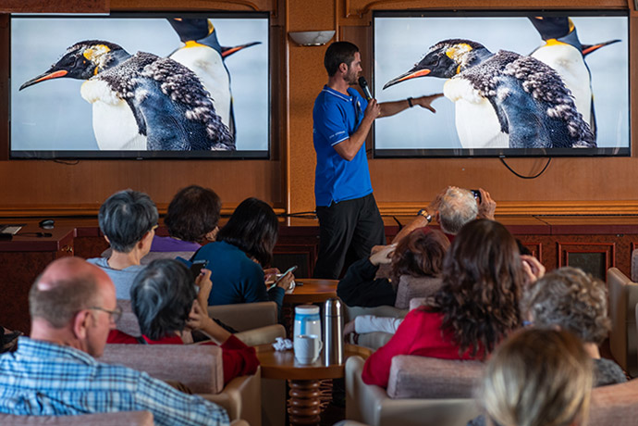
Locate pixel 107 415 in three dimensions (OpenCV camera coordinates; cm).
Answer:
(-42, 41, 293)

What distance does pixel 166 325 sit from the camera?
4.04 metres

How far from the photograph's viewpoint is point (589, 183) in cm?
1063

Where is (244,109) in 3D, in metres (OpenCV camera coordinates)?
(-0.54, -0.74, 10.52)

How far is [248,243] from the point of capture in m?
6.15

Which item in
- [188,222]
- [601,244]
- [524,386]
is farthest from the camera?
[601,244]

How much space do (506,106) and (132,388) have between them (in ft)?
25.2

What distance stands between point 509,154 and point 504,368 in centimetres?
839

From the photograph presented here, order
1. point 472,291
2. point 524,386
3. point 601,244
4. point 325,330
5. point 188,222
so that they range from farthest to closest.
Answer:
point 601,244 > point 188,222 > point 325,330 > point 472,291 > point 524,386

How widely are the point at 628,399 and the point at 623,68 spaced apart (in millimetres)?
7659

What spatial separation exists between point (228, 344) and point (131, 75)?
6195mm

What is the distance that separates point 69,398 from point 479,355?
4.12ft

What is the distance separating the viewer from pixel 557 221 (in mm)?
9957

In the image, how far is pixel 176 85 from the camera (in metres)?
10.4

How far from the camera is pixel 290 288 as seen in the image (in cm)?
716

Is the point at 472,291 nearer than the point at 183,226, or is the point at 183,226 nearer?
the point at 472,291

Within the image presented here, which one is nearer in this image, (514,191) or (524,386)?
(524,386)

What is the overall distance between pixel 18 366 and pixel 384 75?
757cm

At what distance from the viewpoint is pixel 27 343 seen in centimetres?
310

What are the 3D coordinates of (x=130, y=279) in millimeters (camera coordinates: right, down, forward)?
(-643, 226, 4993)

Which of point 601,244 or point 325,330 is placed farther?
point 601,244

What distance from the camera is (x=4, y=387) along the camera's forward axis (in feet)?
10.2

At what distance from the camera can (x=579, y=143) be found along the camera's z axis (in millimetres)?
10491
